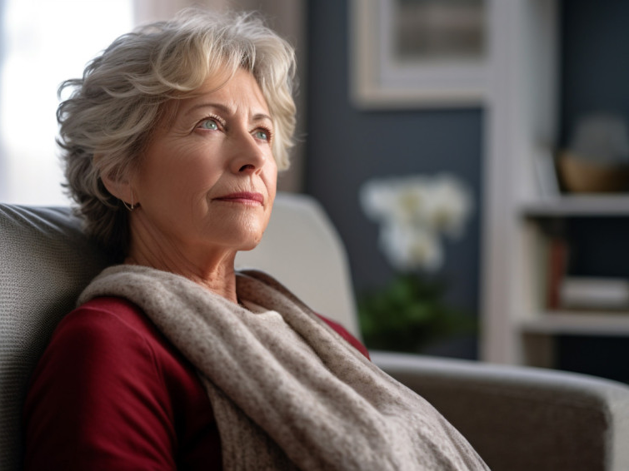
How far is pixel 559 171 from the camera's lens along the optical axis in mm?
2784

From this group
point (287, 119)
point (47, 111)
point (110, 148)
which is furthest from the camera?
point (47, 111)

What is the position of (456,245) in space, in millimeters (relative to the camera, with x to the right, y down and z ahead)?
(592, 44, 3325)

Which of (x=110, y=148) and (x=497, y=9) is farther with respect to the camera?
(x=497, y=9)

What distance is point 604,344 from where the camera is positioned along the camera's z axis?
9.86ft

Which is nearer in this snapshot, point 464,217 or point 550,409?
point 550,409

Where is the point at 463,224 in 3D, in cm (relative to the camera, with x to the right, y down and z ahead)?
(62, -5, 330)

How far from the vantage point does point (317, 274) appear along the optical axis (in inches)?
72.7

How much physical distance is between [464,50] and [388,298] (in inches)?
45.0

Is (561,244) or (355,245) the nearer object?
(561,244)

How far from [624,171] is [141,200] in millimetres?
1988

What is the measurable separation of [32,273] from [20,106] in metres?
1.25

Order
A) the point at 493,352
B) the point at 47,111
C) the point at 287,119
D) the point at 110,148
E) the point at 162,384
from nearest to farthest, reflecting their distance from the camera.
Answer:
1. the point at 162,384
2. the point at 110,148
3. the point at 287,119
4. the point at 47,111
5. the point at 493,352

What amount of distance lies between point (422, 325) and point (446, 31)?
1291 mm

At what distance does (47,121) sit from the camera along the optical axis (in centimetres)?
227

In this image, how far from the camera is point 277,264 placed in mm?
1751

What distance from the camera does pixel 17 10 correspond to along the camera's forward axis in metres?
2.16

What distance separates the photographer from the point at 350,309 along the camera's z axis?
192 centimetres

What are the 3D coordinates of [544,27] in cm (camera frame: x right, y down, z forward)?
(83, -75, 286)

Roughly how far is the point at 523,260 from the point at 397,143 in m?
0.92

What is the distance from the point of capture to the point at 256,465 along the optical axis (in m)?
0.95

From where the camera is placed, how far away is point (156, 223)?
1.19m

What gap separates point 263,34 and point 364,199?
2.13 meters
